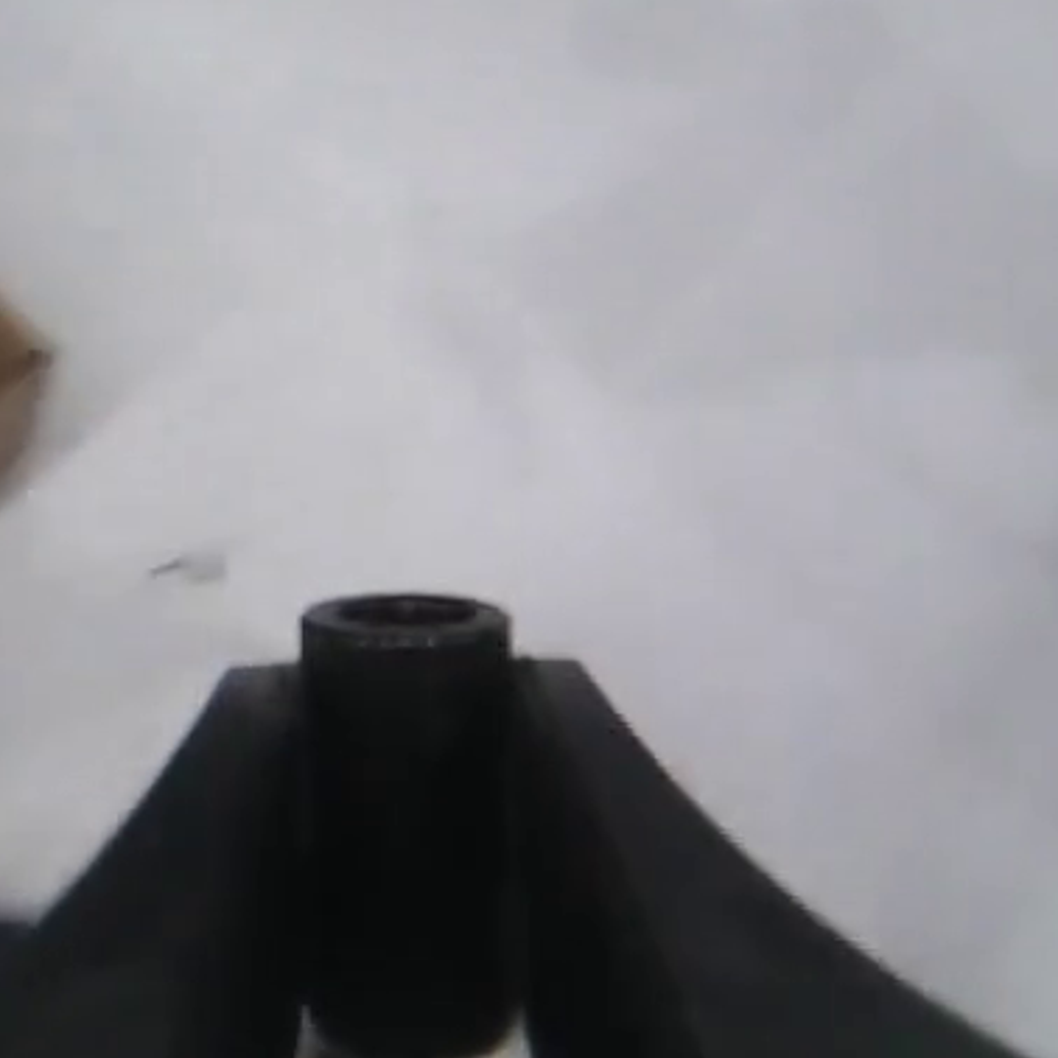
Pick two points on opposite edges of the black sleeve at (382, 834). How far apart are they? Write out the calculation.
True size ≈ 1.5 cm
Edges: (309, 834), (510, 834)
Size in the image = 510 - 309 = 201 px
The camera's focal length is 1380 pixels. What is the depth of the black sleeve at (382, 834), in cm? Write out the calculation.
Depth = focal length * true size / size in the image = 1380 * 1.5 / 201 = 10.3 cm
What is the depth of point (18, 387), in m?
0.265
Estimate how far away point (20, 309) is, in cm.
31.4
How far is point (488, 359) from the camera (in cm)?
33.8
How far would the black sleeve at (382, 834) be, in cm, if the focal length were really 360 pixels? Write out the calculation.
Depth = focal length * true size / size in the image = 360 * 1.5 / 201 = 2.7 cm
